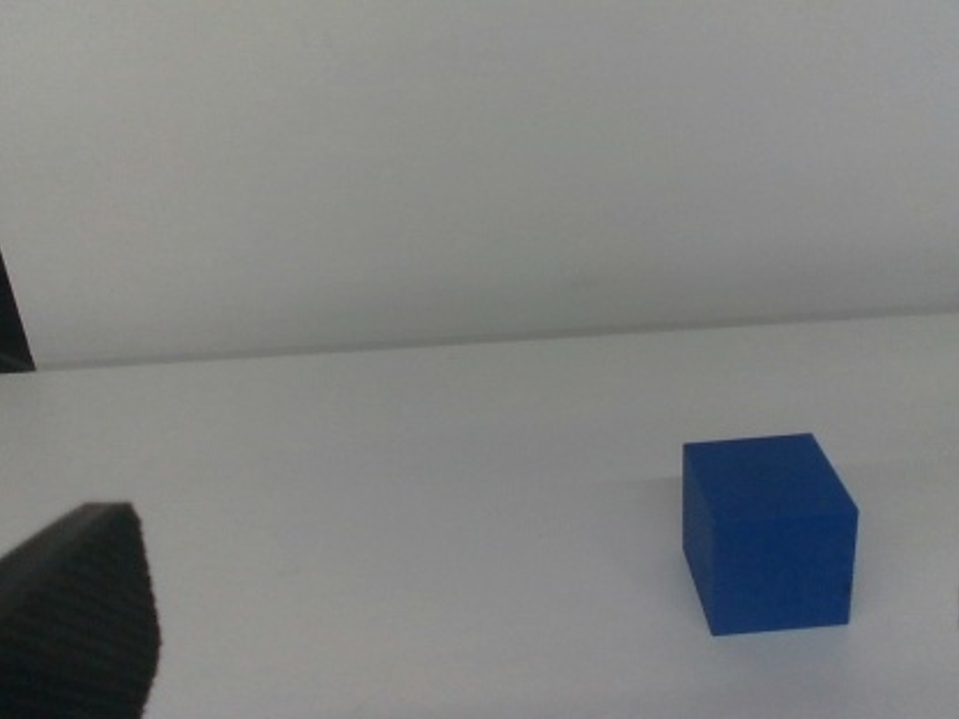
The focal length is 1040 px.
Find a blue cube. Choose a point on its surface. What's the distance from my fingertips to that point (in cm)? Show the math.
Where the fingertips would meet: pixel (560, 560), depth: about 11.9 cm
Blue cube: pixel (771, 531), depth: about 35.5 cm
Forward = object depth - fingertip depth = 35.5 - 11.9 = 23.6 cm
Right of the fingertips: about 7.9 cm
Down from the fingertips: about 4.7 cm
Distance = sqrt(forward^2 + right^2 + down^2) = sqrt(23.6^2 + 7.9^2 + 4.7^2) = 25.3 cm
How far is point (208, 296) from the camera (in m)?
0.624
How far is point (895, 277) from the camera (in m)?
0.640
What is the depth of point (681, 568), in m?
0.410
